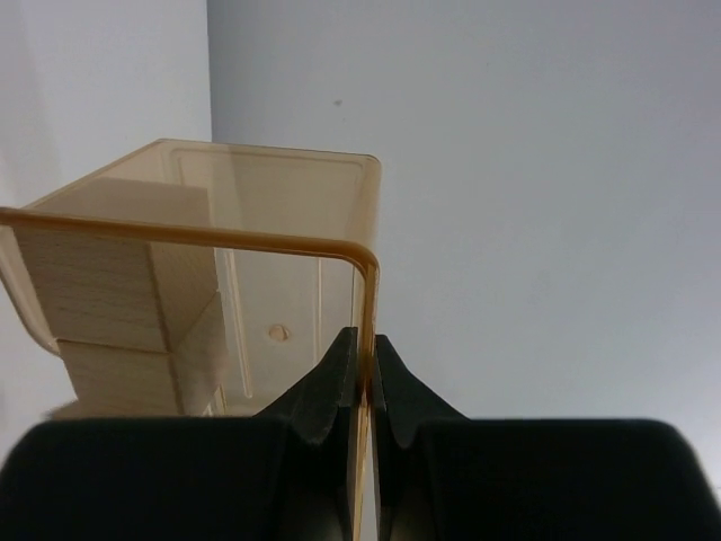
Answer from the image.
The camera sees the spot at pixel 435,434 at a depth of 1.3in.
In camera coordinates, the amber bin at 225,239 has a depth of 4.2in.
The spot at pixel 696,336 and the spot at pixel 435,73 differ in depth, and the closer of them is the spot at pixel 435,73.
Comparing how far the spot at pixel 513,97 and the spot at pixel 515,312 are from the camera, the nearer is the spot at pixel 513,97.
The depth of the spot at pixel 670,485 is 1.2in.
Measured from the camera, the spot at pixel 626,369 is 31.0in away.
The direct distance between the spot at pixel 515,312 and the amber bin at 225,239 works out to 26.2in.
